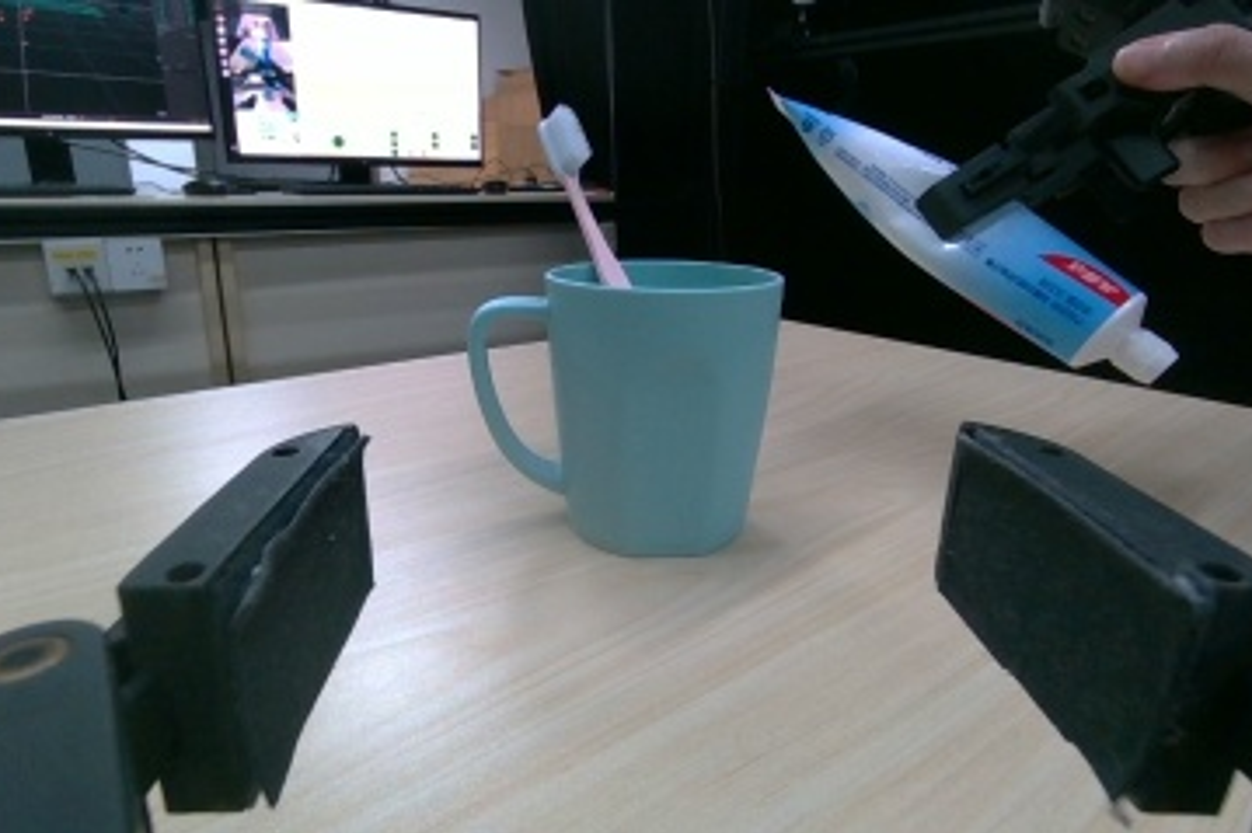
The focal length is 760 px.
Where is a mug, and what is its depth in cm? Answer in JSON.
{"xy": [660, 409], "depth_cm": 25.8}
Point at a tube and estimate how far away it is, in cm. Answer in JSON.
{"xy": [985, 238], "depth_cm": 32.6}
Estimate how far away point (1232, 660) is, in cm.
6.2
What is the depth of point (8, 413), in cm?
122.2
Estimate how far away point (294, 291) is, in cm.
148.8
